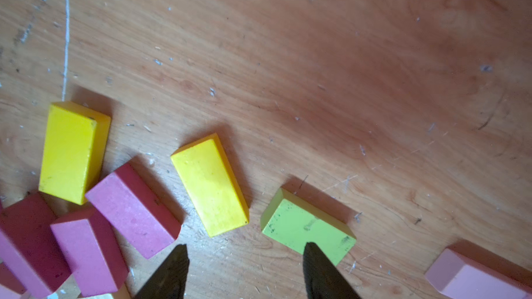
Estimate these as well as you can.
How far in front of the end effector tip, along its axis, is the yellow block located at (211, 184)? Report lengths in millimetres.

41 millimetres

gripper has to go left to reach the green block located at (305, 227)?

no

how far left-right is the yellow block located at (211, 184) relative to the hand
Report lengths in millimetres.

24 millimetres left

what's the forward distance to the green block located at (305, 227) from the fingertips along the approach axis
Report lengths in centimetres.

3.4 centimetres

